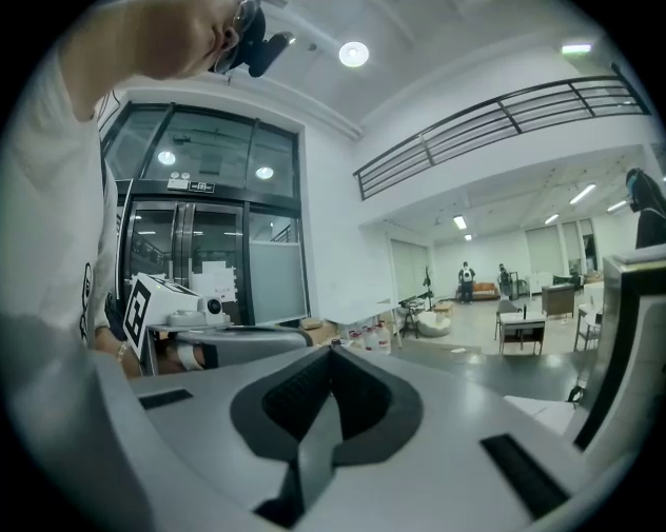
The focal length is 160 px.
Is the spot at (420, 329) more than 9 feet from where the picture was taken? (Y/N) Answer: Y.
What distance is the spot at (466, 311) from the camera at, in feet? Answer: 14.5
what depth is the spot at (252, 134) at
Use feet. Answer: 7.7
how far past the spot at (243, 201) is the spot at (271, 192), depth-wise
Use feet. Answer: 1.3
Next: the spot at (326, 301) or the spot at (334, 333), which is closer to the camera? Answer: spot at (334, 333)
